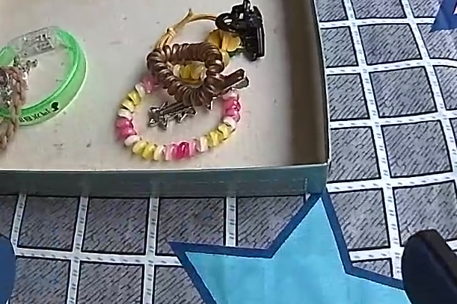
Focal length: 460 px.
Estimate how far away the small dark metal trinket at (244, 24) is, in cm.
29.7
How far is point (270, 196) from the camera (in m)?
0.245
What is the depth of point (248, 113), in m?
0.274
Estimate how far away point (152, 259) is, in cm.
23.8
